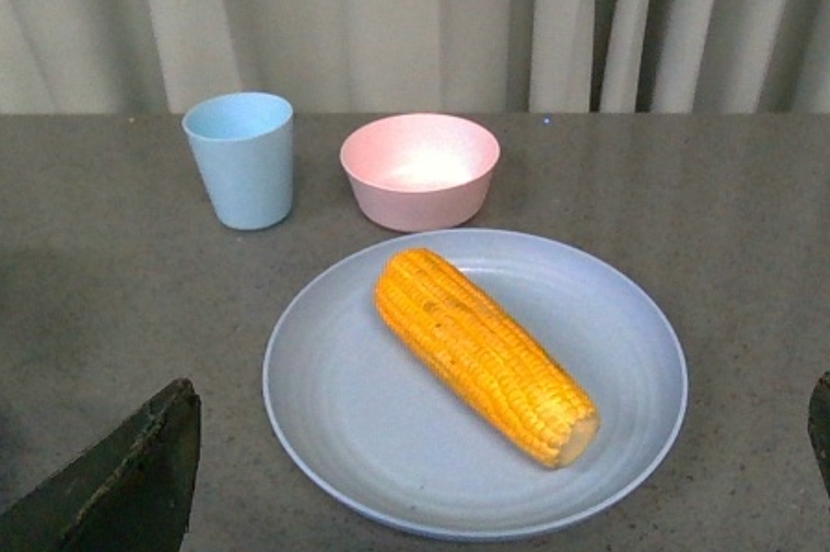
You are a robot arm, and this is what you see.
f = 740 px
Query: For the corn seen at (482,354), is its width over 1 inch? Reply YES or NO.
Result: YES
Query: distance camera the plate seen at (351,417)
Tell me briefly.
Result: Somewhere near 15.3 inches.
Query: Distance from the plate seen at (351,417) to the corn seen at (482,354)? Tell me briefly.
Result: Roughly 3.1 inches in a straight line.
Query: what is distance of the corn seen at (482,354) to the camera
Tell me briefly.
Result: Roughly 14.5 inches.
